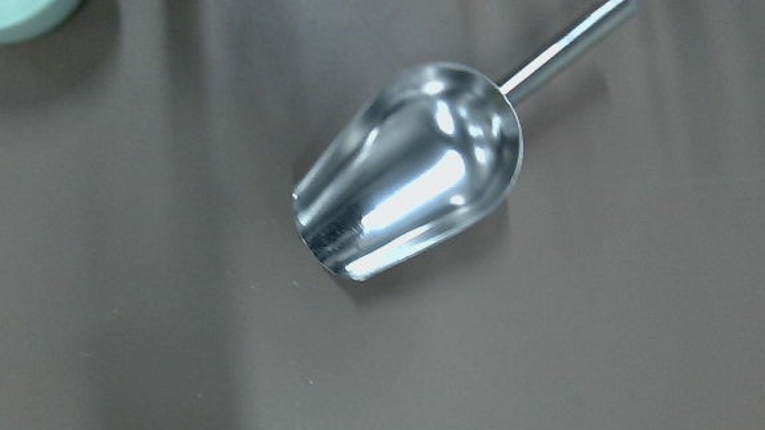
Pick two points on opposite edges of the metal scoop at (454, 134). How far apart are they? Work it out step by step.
Actual size ≈ 21.6 cm
Edge pixels: (319, 258), (591, 11)
Size in pixels = √((591 − 319)² + (258 − 11)²) = 367 px
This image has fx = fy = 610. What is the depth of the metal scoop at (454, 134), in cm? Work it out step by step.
Distance from the camera = focal length × actual size / size in pixels = 610 × 21.6 / 367 = 35.9 cm
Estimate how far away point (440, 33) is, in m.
0.409
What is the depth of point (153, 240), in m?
0.393
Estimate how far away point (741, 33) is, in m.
0.416
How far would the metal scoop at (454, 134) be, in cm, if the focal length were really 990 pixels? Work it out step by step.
Distance from the camera = focal length × actual size / size in pixels = 990 × 21.6 / 367 = 58.3 cm
